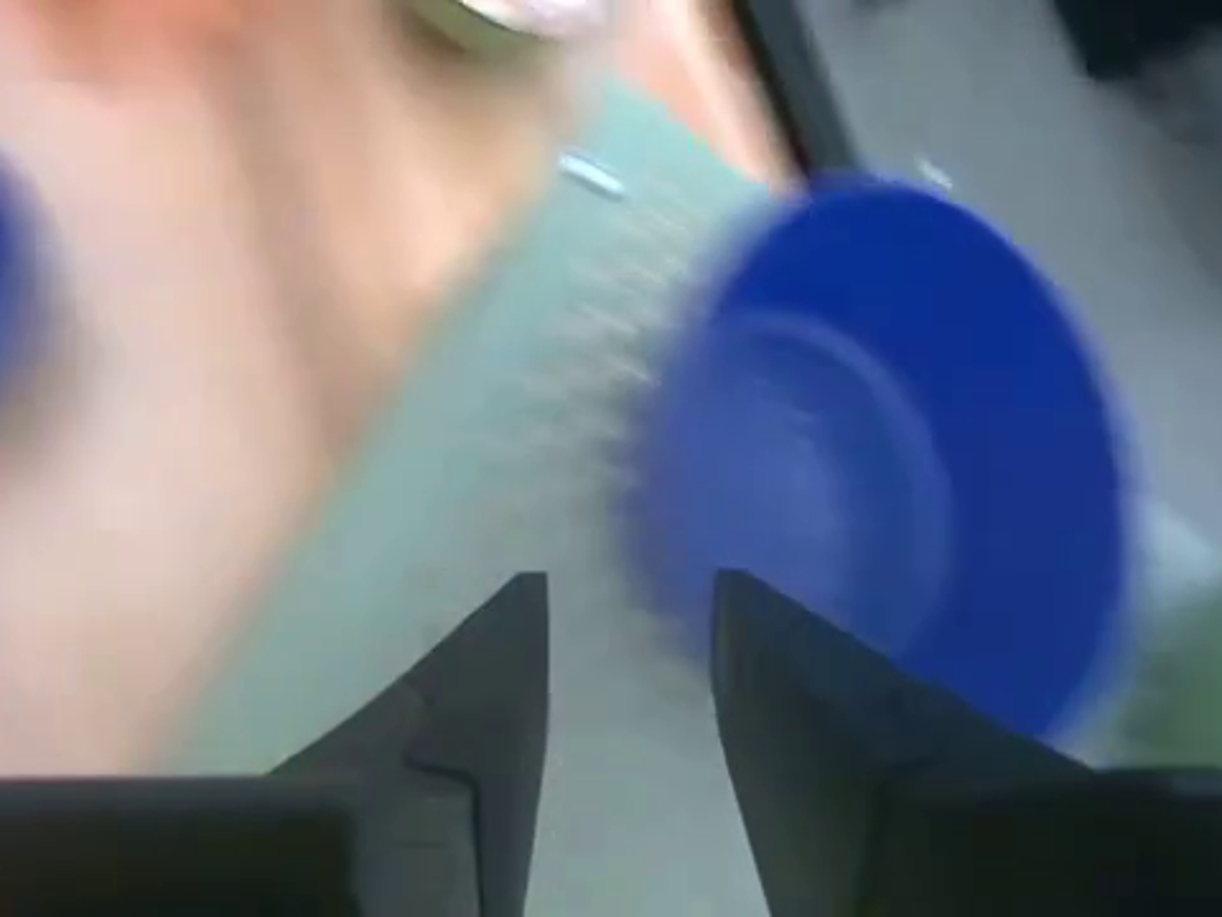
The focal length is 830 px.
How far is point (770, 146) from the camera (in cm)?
43.6
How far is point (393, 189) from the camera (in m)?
0.345
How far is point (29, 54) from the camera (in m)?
0.299
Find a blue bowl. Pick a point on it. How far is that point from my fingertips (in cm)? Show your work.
Where the fingertips would meet: at (638, 603), depth ≈ 10.9 cm
Blue bowl: at (879, 467), depth ≈ 21.3 cm
Ahead = object depth − fingertip depth = 21.3 − 10.9 = 10.4 cm
Right of the fingertips ≈ 7.2 cm
Down from the fingertips ≈ -1.7 cm
Distance = √(ahead² + right² + down²) = √(10.4² + 7.2² + (-1.7)²) = 12.8 cm
